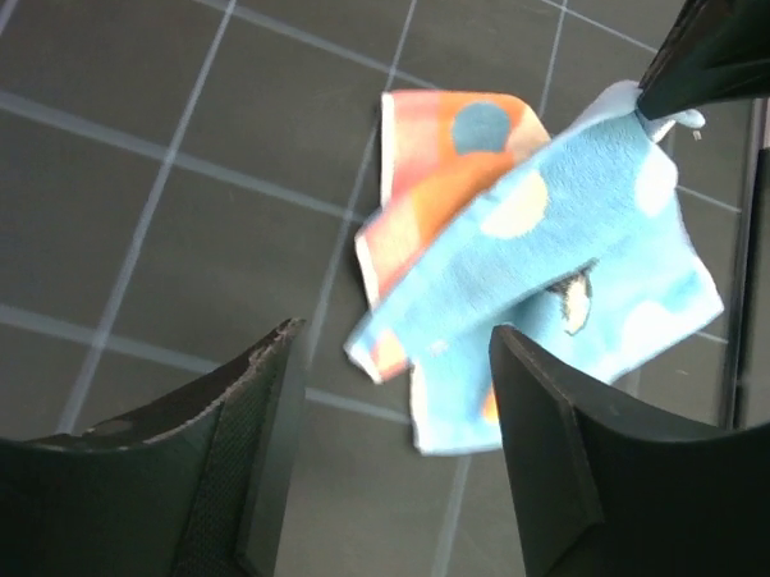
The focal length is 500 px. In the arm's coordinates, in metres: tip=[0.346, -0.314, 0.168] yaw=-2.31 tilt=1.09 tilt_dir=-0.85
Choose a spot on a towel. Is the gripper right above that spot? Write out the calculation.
Towel: at (537, 260)
Spot straight below the gripper: (350, 357)
Offset right in the picture: about 0.101 m
Offset up in the picture: about 0.053 m
Picture right, in the arm's axes = (cos(yaw), sin(yaw)) = (cos(-2.31), sin(-2.31)) = (-0.674, -0.739)
Picture up, in the arm's axes = (-sin(yaw), cos(yaw)) = (0.739, -0.674)
Move = offset right * picture right + offset up * picture up = 0.101 * (-0.674, -0.739) + 0.053 * (0.739, -0.674) = (-0.029, -0.110) m
Target = tip + move = (0.346, -0.314) + (-0.029, -0.110) = (0.317, -0.424) m
Distance to move = sqrt((-0.029)^2 + (-0.110)^2) = 0.114 m
Lined up (within 0.02 m)? 0.114 >= 0.02, so no
